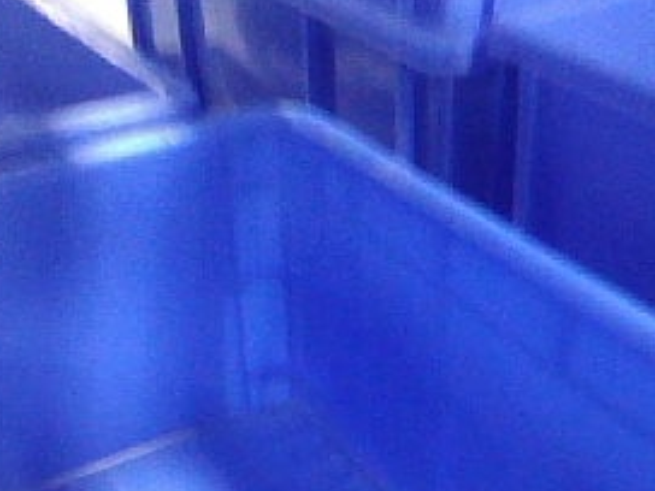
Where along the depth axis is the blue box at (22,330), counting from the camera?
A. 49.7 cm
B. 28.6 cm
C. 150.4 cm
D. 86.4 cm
A

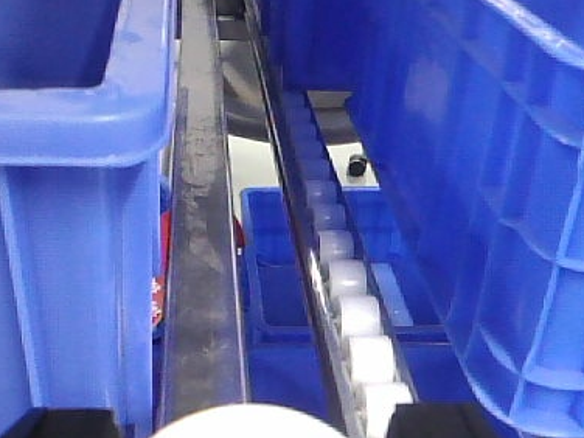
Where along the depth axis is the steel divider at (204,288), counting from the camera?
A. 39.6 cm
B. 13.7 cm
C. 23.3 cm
A

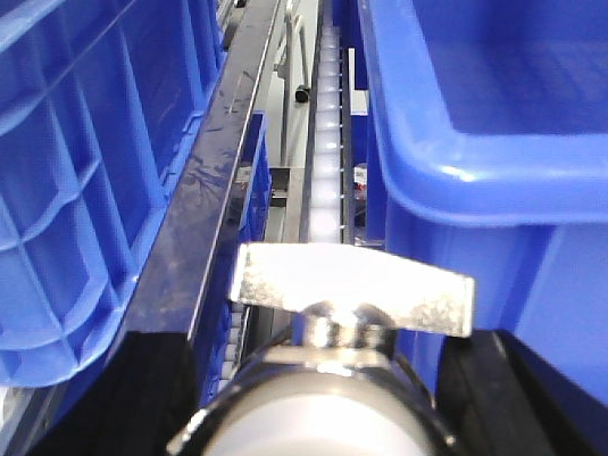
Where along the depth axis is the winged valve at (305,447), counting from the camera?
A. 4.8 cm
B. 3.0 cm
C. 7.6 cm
C

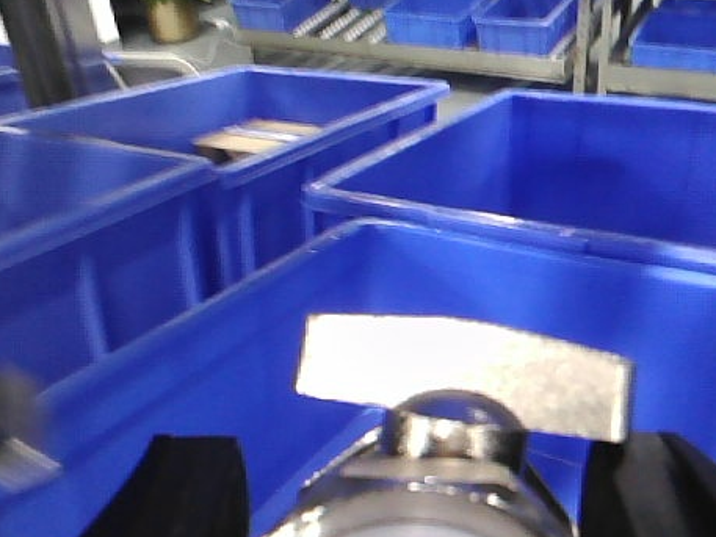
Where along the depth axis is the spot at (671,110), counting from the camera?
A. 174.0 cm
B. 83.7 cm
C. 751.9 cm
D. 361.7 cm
B

